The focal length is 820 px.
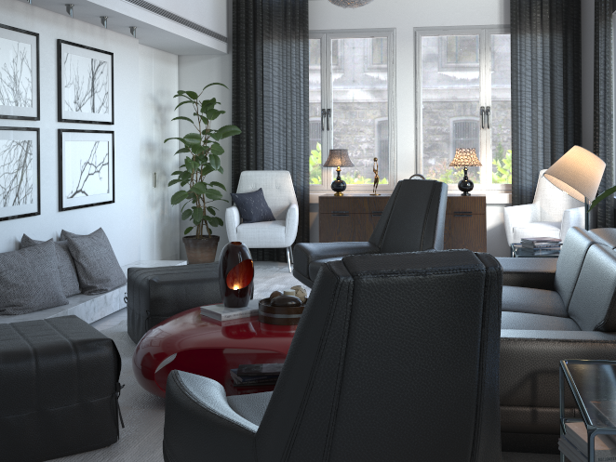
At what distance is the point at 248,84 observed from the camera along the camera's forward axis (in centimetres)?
738

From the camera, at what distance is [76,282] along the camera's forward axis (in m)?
5.07

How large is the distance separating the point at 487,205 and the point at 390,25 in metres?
1.82

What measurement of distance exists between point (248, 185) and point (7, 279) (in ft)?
9.93

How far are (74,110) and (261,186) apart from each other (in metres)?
2.18

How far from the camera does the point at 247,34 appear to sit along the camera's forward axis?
289 inches

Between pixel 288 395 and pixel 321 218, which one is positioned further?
pixel 321 218

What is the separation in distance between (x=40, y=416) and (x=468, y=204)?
15.0 feet

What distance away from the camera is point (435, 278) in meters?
1.58

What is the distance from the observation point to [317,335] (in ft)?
5.22

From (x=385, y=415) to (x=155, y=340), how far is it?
1863mm

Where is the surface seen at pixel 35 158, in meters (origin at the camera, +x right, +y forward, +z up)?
(-1.61, 4.97, 0.44)

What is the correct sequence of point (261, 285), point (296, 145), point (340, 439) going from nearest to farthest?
point (340, 439) → point (261, 285) → point (296, 145)

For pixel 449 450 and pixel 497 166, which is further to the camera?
pixel 497 166

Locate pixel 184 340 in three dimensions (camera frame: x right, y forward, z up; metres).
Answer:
(-0.48, 3.31, -0.42)

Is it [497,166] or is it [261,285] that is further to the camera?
[497,166]

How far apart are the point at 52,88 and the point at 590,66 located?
4413mm

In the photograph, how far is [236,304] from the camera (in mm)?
3628

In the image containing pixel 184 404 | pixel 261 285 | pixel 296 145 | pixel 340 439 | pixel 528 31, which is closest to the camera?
pixel 340 439

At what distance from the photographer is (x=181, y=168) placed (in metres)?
7.70

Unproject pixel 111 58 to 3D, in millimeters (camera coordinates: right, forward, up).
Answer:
(-1417, 5926, 1246)

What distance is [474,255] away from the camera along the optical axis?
65.3 inches

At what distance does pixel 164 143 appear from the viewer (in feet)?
24.0
